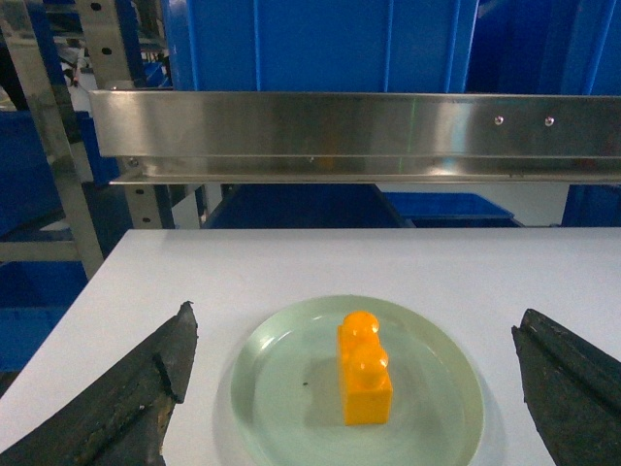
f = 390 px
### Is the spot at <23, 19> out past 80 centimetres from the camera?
No.

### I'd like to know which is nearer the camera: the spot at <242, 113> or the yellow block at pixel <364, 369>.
The yellow block at pixel <364, 369>.

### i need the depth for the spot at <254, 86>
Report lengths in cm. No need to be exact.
41 centimetres.

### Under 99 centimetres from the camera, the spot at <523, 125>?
Yes.

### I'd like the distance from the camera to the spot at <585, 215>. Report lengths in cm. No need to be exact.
88 centimetres.

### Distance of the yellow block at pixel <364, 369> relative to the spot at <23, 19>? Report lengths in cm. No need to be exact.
52 centimetres.

